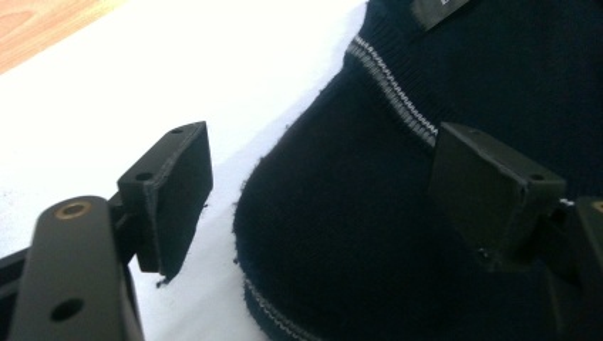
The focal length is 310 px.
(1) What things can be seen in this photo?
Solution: Dark fabric, white surface, wood-toned surface, gripper fingers
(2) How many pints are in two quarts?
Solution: Four pints
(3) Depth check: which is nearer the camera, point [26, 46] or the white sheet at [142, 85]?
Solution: The white sheet at [142, 85].
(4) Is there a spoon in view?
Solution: No, there is no spoon in view.
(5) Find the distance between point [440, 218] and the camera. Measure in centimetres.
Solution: 12.1 cm.
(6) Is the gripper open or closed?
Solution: Open
